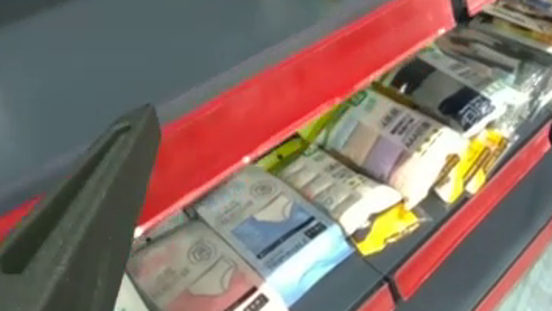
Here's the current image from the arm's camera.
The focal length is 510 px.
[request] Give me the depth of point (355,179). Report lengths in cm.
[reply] 73.6
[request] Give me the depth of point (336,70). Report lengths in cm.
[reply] 31.4
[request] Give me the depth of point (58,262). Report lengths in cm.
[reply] 8.9
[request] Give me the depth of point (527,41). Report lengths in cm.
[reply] 98.7
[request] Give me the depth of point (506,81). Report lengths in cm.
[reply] 81.7
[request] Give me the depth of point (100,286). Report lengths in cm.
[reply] 10.4
